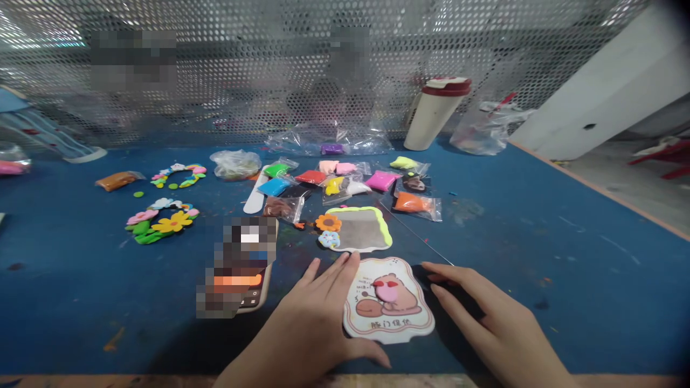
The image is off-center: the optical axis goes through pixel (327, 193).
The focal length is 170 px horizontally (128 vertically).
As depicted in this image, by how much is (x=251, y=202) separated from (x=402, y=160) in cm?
35.9

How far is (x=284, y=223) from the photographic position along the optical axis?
297 millimetres

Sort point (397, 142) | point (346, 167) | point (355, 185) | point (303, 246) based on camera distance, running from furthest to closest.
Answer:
1. point (397, 142)
2. point (346, 167)
3. point (355, 185)
4. point (303, 246)

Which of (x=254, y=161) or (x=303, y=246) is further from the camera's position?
(x=254, y=161)

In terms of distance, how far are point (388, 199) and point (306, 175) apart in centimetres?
18.1

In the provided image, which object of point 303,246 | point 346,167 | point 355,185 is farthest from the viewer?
point 346,167

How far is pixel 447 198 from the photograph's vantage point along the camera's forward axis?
33.6cm

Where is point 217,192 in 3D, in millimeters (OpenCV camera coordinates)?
(-241, -4, 374)

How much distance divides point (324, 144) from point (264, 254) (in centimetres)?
39.1

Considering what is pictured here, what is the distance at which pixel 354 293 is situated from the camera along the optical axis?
0.209m

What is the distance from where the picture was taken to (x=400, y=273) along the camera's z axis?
0.225 metres

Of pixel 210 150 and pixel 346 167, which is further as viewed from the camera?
pixel 210 150

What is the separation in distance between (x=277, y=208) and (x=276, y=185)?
0.274 ft

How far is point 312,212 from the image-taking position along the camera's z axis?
317 mm

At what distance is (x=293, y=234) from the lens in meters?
0.284

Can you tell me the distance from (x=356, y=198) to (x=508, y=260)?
24.9cm

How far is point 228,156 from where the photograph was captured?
391 millimetres

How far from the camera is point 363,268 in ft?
0.759

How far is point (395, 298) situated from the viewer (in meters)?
0.202

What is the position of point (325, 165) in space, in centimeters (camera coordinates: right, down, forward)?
(-0.4, -8.7, 40.0)

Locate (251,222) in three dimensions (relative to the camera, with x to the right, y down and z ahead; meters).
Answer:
(-0.136, 0.068, 0.305)

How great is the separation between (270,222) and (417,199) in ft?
0.873

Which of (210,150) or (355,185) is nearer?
(355,185)
